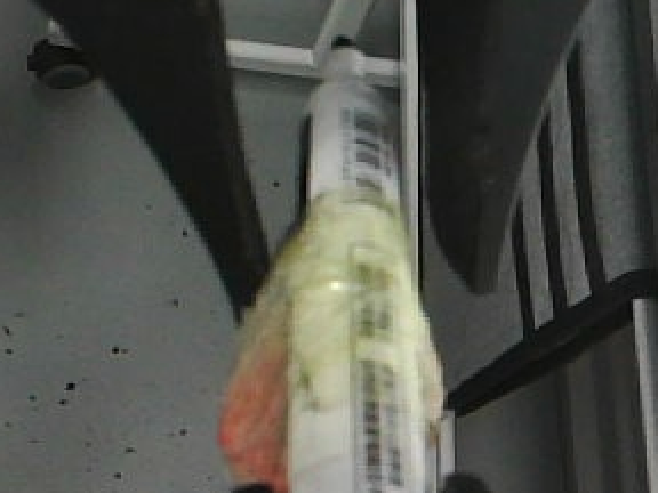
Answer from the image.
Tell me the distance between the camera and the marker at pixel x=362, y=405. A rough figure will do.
11 cm
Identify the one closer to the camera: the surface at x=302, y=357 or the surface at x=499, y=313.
the surface at x=302, y=357
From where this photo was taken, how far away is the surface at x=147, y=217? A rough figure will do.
115 cm
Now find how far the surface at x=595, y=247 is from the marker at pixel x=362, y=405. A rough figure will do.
38 cm
